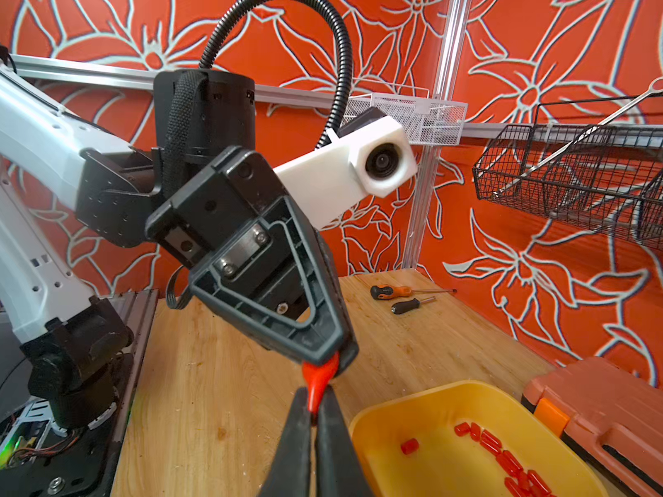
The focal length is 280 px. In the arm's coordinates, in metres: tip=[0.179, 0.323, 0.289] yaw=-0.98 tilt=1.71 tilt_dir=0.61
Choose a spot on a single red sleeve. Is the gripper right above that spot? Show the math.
Single red sleeve: at (316, 384)
Where the gripper would land: (316, 401)
Offset right in the image ≈ -0.001 m
Offset up in the image ≈ 0.000 m
Image right, in the arm's axes = (cos(yaw), sin(yaw)) = (cos(-0.98), sin(-0.98)) = (0.557, -0.830)
Image up, in the arm's axes = (-sin(yaw), cos(yaw)) = (0.830, 0.557)
Move = offset right × image right + offset up × image up = -0.001 × (0.557, -0.830) + 0.000 × (0.830, 0.557) = (-0.001, 0.001) m
Goal = tip + move = (0.179, 0.323) + (-0.001, 0.001) = (0.178, 0.324) m
Length of the move = √((-0.001)² + 0.001²) = 0.001 m
Lined up (within 0.02 m)? 0.001 < 0.02, so yes
